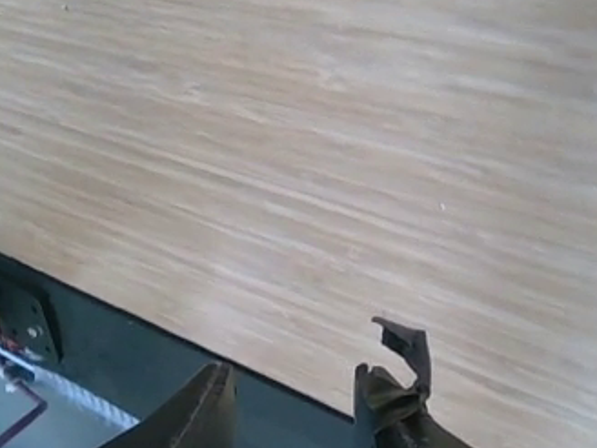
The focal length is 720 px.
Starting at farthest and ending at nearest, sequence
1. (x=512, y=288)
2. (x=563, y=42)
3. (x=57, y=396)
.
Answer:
(x=57, y=396)
(x=512, y=288)
(x=563, y=42)

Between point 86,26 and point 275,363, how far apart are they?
0.200 meters

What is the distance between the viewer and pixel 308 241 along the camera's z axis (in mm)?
336

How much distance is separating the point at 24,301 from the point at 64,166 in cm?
14.9

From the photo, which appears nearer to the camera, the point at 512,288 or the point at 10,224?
the point at 512,288

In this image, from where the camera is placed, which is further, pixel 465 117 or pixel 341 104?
pixel 341 104

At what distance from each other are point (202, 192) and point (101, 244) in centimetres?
11.3

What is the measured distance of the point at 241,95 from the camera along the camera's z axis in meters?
0.317

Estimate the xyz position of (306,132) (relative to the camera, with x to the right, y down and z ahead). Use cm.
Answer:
(0.3, -3.8, 30.6)

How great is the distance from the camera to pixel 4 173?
0.467 m

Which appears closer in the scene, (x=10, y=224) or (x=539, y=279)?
(x=539, y=279)

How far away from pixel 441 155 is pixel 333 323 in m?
0.117

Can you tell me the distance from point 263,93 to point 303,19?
0.133 ft

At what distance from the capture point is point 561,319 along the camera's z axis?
0.276 meters

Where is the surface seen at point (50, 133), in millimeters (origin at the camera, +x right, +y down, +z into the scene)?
(-142, -51, 415)

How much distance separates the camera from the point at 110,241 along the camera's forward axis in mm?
435

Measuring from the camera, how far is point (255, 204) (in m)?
0.345

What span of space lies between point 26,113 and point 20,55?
37 millimetres

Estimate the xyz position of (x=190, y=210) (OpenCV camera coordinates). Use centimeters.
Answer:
(-5.7, -0.7, 37.6)

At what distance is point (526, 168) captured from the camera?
255 mm

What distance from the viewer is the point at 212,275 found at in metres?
0.393

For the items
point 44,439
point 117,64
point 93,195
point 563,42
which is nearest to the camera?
point 563,42

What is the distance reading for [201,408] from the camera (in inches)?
4.33
